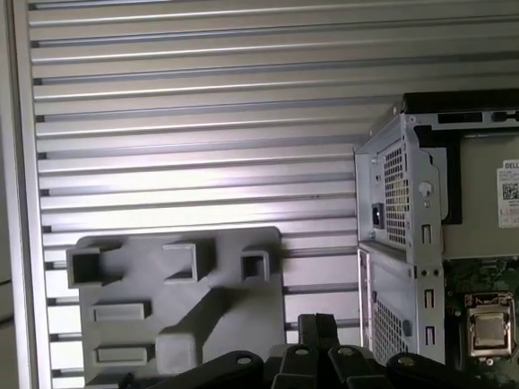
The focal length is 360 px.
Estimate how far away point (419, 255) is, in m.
0.207
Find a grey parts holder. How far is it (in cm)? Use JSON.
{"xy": [170, 302], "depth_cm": 37.3}
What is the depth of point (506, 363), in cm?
36.7
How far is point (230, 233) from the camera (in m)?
0.374
